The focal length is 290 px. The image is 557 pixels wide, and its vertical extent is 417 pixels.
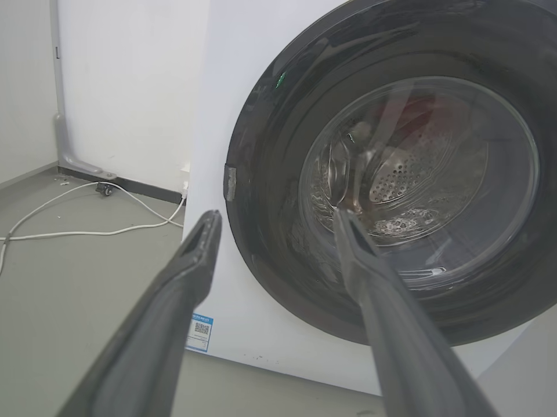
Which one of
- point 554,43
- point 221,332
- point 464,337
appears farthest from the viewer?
point 221,332

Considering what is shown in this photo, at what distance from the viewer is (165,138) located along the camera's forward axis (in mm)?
1023

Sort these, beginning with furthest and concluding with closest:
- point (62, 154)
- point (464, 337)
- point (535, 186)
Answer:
point (62, 154)
point (464, 337)
point (535, 186)

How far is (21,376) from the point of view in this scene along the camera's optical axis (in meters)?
0.527

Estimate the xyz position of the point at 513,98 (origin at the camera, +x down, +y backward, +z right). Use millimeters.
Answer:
(-121, -296, 258)

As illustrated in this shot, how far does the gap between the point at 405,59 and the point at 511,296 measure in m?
0.357

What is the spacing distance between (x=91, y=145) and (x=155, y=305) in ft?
4.089

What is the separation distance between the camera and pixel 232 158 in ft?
1.158

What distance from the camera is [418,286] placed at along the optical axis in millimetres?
446

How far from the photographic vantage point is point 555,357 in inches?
30.85

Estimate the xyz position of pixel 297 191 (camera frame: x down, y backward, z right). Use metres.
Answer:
(-0.023, -0.394, 0.026)

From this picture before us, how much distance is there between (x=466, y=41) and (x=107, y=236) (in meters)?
1.021

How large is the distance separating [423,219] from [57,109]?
120.9 centimetres

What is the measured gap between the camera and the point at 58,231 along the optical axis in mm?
888

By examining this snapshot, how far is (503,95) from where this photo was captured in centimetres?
29.7

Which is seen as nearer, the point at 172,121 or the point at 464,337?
the point at 464,337

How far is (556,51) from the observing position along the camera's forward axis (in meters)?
0.255

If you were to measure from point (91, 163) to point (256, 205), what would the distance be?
1.036m

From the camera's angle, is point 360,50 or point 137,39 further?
point 137,39

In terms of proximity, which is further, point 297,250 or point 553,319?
point 553,319

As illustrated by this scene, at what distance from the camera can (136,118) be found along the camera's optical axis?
99.5cm

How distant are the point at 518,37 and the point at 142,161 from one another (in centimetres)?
112.4

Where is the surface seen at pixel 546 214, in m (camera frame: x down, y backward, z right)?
(0.007, -0.341, 0.338)
